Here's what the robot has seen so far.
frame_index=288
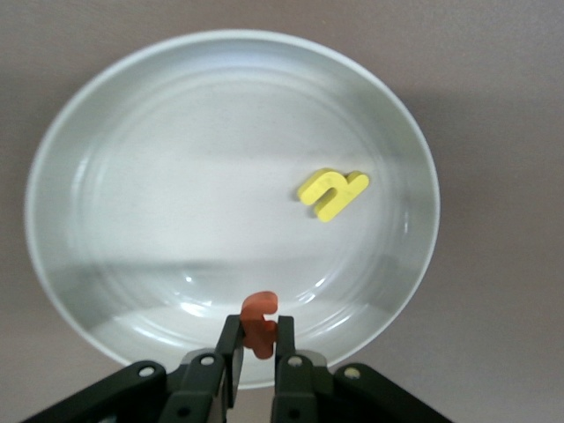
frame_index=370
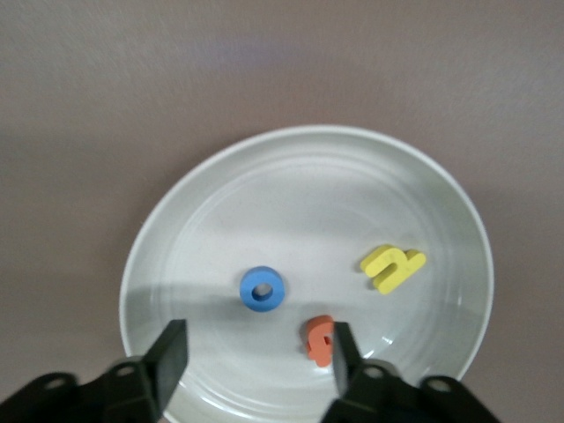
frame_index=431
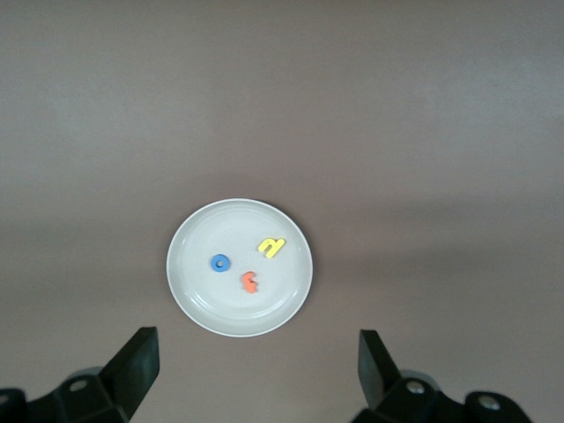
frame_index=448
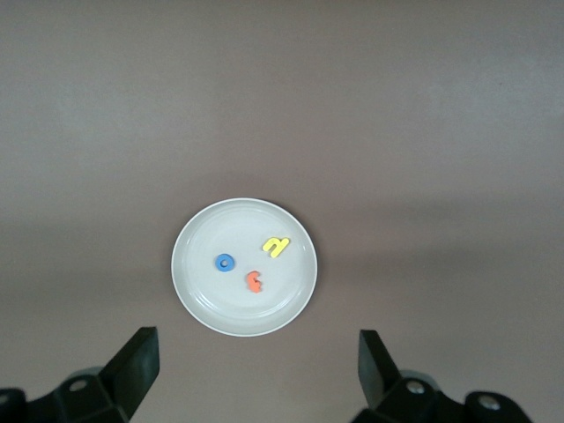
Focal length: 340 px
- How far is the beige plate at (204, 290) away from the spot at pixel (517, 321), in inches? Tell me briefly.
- ~18.3 in
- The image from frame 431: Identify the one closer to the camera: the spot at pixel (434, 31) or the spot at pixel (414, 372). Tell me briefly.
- The spot at pixel (434, 31) is the nearer one.
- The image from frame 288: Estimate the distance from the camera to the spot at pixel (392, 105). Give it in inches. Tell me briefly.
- About 5.8 in from the camera.
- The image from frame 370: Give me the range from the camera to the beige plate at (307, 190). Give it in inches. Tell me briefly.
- I'd estimate 7.2 in.
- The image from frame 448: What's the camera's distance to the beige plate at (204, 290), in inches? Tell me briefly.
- About 19.2 in.
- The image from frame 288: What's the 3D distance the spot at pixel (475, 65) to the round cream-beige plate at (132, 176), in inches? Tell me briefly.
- Looks like 7.0 in.
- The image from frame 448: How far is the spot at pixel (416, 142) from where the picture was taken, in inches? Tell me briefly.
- Looks like 18.0 in.
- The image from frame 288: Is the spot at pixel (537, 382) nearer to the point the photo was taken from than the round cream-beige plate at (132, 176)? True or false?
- false
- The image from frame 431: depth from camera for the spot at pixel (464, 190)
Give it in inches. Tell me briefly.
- The depth is 18.5 in.
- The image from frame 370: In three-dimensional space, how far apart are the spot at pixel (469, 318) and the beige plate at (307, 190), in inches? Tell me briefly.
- About 4.8 in.
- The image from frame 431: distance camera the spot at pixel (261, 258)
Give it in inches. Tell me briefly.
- About 19.0 in from the camera.
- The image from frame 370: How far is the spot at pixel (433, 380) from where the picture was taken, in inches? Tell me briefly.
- About 4.1 in.
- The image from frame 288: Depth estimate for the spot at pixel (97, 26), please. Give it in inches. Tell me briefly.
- Approximately 5.6 in.
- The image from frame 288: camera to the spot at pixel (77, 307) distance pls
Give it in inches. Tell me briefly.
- Somewhere near 6.9 in.
